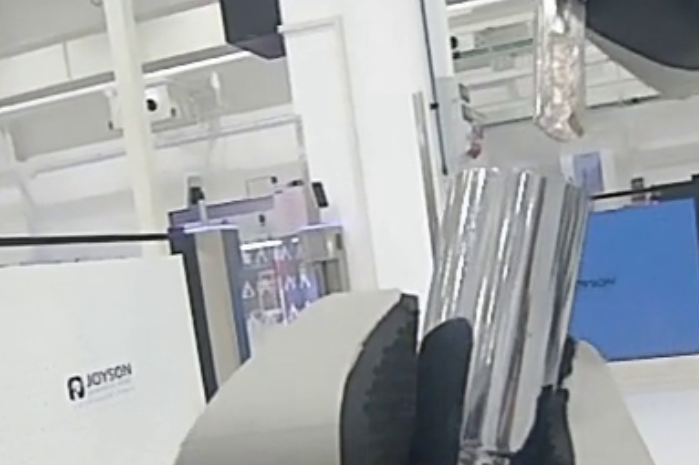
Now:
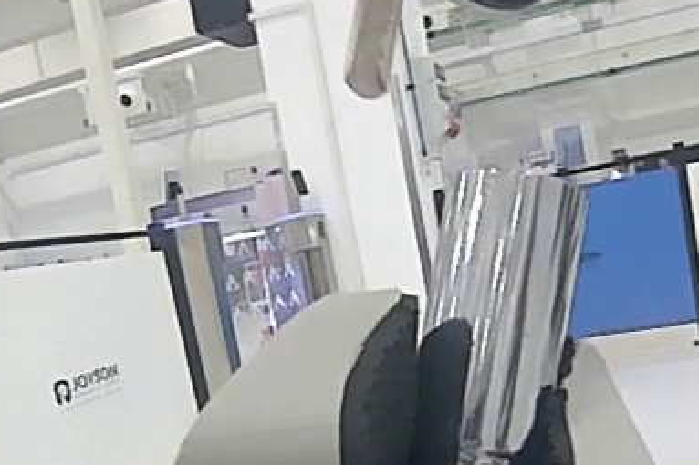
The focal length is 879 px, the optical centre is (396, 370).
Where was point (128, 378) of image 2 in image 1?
[141, 377]
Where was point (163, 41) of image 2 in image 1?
[192, 48]
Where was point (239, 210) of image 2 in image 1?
[258, 219]
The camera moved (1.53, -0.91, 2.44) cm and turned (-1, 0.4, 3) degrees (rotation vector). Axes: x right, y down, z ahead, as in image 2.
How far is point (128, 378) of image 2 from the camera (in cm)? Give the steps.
In image 1: (141, 377)
Lens distortion: small
Without the rotation = (141, 377) rotated by (1, -0.4, -3) degrees = (135, 375)
Parallax in x = 135 - 128 = 7 px, too small to triangulate
Depth ≈ 355.7 cm
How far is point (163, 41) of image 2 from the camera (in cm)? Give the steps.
In image 1: (192, 48)
Lens distortion: small
Without the rotation = (192, 48) rotated by (1, -0.4, -3) degrees = (167, 41)
Parallax in x = 167 - 163 = 4 px, too small to triangulate
Depth ≈ 573.1 cm
